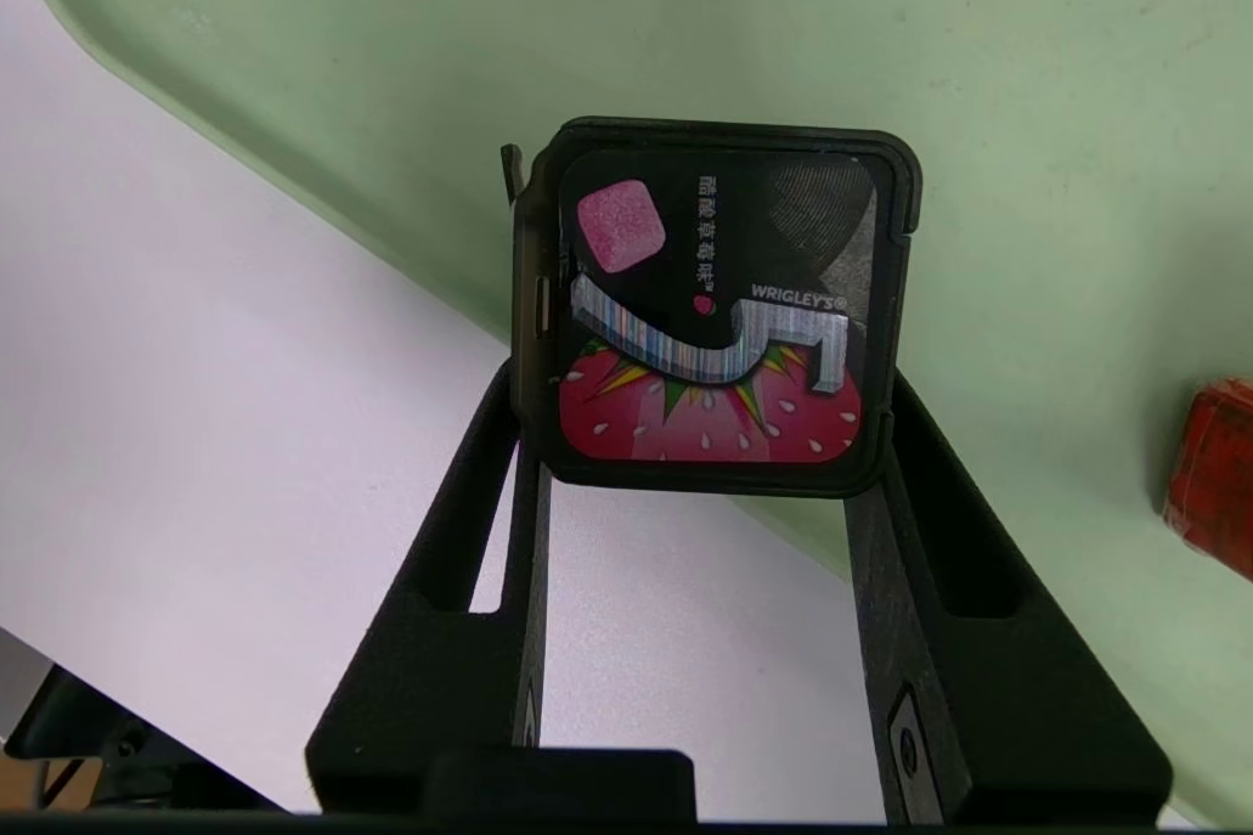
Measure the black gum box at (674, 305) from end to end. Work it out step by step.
Actual size ≈ 4.5 cm
Edge pixels: (514, 297), (898, 317)
Apparent size = √((898 - 514)² + (317 - 297)²) = 385 px
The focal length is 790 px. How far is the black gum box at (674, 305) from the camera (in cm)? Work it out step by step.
Distance from the camera = focal length × actual size / apparent size = 790 × 4.5 / 385 = 9.2 cm
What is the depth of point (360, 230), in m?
0.168
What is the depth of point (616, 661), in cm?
18.9
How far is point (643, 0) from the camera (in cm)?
15.6
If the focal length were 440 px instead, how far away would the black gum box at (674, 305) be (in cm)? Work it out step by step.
Distance from the camera = focal length × actual size / apparent size = 440 × 4.5 / 385 = 5.1 cm
